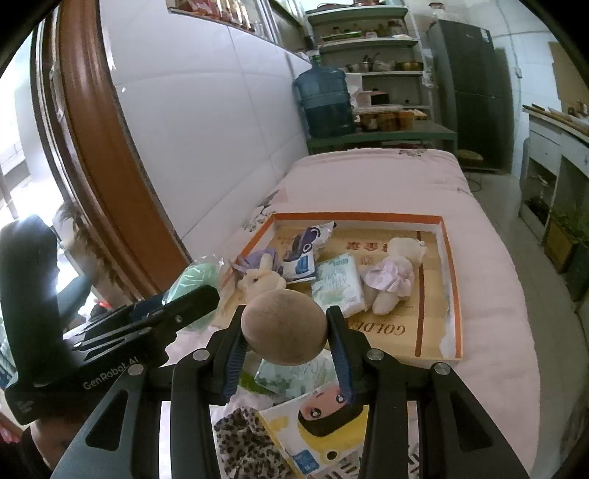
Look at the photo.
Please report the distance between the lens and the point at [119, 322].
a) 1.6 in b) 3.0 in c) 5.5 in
c)

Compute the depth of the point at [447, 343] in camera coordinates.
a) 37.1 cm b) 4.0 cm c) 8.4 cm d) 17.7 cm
d)

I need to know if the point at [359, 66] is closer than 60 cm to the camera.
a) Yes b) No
b)

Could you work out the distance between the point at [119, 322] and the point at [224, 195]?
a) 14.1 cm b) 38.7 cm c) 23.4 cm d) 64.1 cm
b)

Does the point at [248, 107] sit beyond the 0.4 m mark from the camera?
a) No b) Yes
b)

